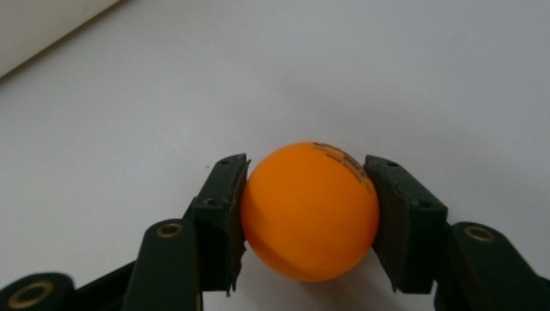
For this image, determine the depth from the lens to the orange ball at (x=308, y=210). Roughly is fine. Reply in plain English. The orange ball at (x=308, y=210) sits 7 cm from the camera.
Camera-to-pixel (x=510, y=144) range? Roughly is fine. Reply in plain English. Along the camera's viewing axis, pixel (x=510, y=144) is 13 cm out.
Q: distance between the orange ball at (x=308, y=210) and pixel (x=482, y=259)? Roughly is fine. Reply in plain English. The direct distance between the orange ball at (x=308, y=210) and pixel (x=482, y=259) works out to 3 cm.
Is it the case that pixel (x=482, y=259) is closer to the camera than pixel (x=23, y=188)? Yes
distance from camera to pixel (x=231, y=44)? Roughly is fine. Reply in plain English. In camera coordinates, pixel (x=231, y=44) has a depth of 17 cm.
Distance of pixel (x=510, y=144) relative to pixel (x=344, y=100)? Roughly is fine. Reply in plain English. The distance from pixel (x=344, y=100) to pixel (x=510, y=144) is 7 cm.
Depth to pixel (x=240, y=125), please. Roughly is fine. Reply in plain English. Looking through the camera, pixel (x=240, y=125) is about 15 cm away.
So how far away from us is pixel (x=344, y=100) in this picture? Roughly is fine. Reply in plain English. Pixel (x=344, y=100) sits 15 cm from the camera.
